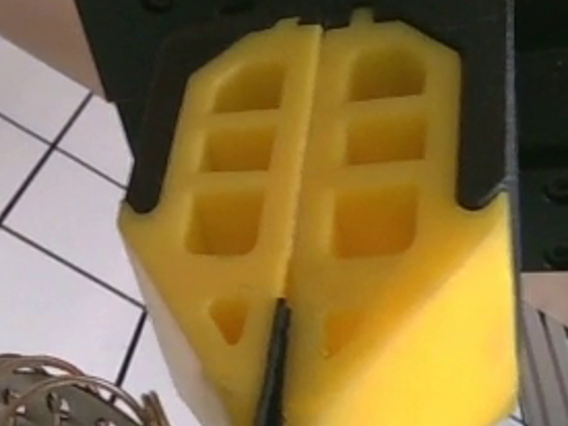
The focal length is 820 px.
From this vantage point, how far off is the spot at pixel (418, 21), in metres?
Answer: About 0.119 metres
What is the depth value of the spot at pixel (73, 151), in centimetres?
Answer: About 55.2 centimetres
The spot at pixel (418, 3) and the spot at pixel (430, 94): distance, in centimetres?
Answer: About 1.8 centimetres
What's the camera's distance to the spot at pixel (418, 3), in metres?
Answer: About 0.121 metres
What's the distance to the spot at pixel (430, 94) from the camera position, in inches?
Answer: About 4.4 inches
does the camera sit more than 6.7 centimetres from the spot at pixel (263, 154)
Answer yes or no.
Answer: Yes
